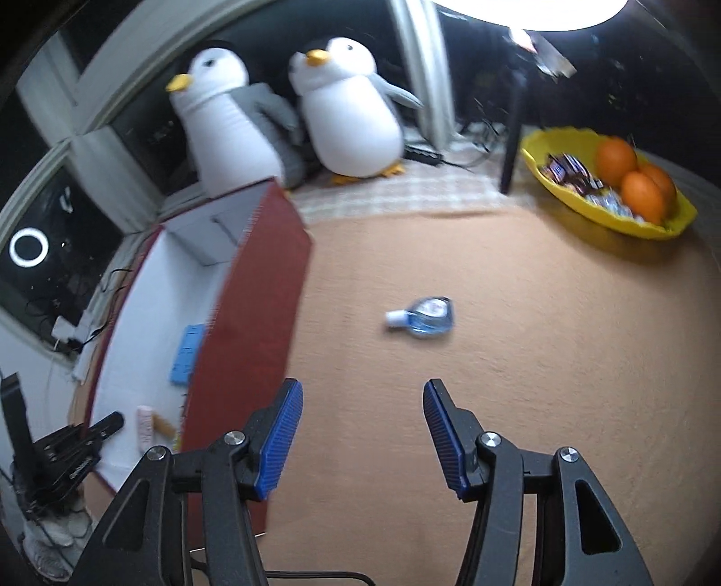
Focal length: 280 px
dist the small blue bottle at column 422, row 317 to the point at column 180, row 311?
About 31.4 cm.
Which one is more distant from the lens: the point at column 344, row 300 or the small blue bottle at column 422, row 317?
The point at column 344, row 300.
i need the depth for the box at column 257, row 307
About 21.1 cm.
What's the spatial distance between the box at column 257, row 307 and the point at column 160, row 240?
About 21.3 cm.
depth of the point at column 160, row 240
About 28.4 cm.
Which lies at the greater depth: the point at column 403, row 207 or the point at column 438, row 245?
The point at column 403, row 207.
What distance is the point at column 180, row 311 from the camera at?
About 32.4 cm.
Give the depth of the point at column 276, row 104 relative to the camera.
About 29.0 cm.
